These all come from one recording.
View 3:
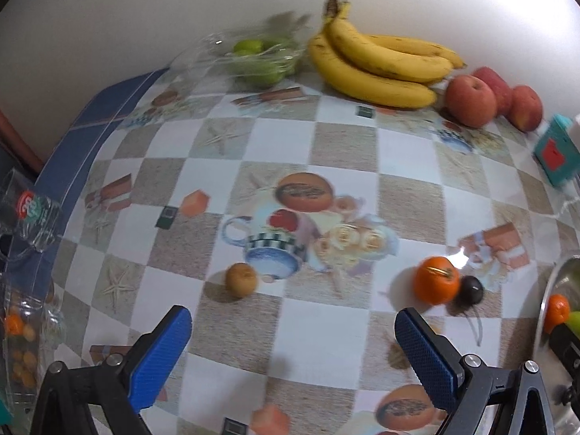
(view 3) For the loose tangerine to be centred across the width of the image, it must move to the left.
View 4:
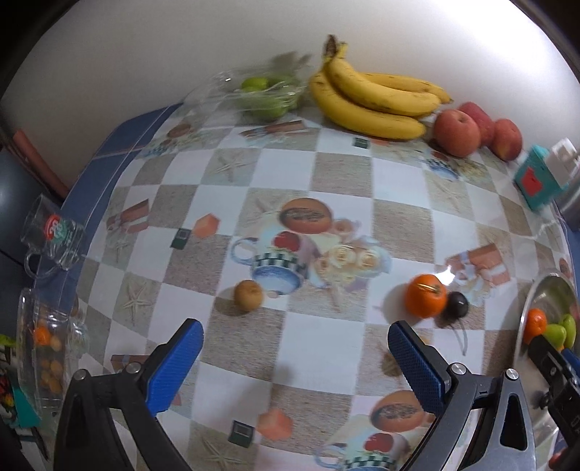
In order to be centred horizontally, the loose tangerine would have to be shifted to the left.
